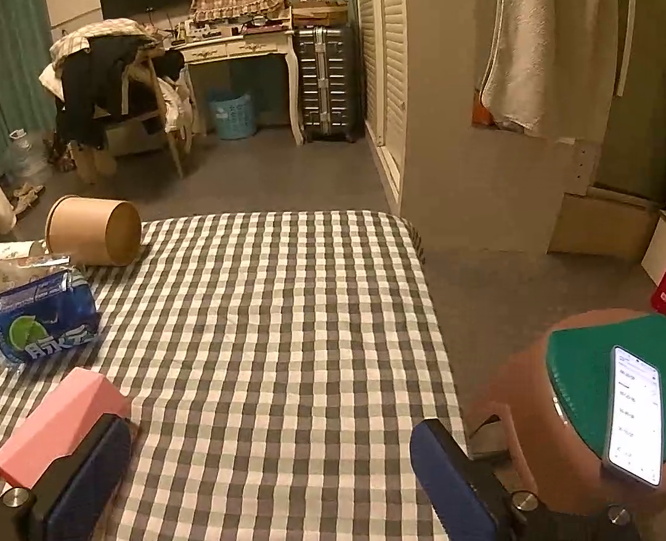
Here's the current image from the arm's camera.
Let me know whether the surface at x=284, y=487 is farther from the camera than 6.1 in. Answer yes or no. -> yes
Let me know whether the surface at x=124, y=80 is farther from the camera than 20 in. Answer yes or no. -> yes
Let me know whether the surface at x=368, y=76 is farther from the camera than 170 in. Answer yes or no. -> no
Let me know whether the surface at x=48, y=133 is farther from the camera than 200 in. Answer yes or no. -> no
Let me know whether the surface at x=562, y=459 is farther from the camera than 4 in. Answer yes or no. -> yes
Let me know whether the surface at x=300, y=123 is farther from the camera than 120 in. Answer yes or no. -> no
